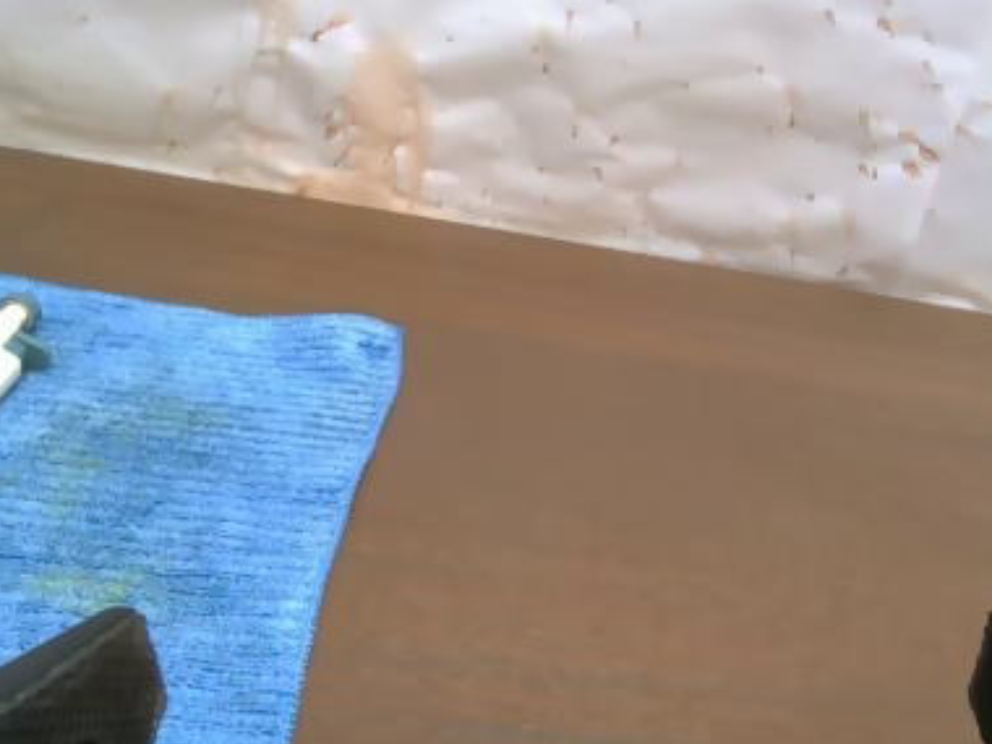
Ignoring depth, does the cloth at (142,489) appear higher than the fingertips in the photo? yes
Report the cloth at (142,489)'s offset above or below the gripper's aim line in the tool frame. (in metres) 0.123 metres down
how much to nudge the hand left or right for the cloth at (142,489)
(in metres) 0.171 metres left
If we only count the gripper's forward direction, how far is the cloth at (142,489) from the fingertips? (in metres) 0.189 metres
